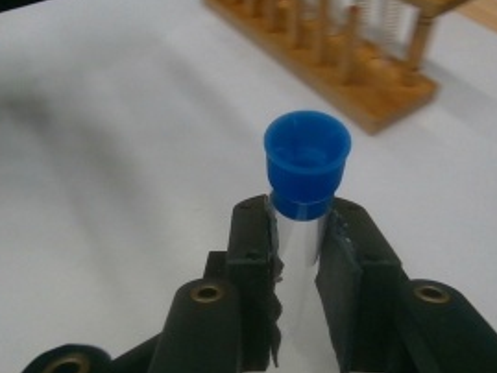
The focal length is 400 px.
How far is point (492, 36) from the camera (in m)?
0.354
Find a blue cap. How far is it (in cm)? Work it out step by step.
Pixel: (307, 137)
Endpoints: (268, 166), (342, 166)
Span in pixels = 342 - 268 = 74 px
Physical span ≈ 1.2 cm
Depth = focal length * physical span / span in pixels = 400 * 1.2 / 74 = 6.5 cm
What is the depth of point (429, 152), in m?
0.275
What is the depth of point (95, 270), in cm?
22.9
